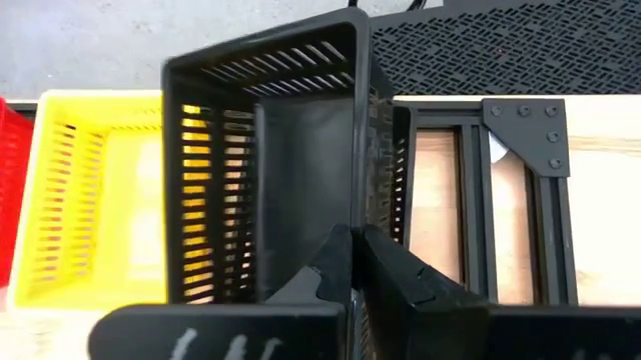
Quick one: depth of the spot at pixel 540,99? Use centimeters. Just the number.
23.7
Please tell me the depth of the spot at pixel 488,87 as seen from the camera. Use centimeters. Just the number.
52.0
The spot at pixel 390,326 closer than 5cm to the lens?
no
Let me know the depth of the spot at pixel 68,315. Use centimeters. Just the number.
20.5
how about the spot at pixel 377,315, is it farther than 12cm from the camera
no
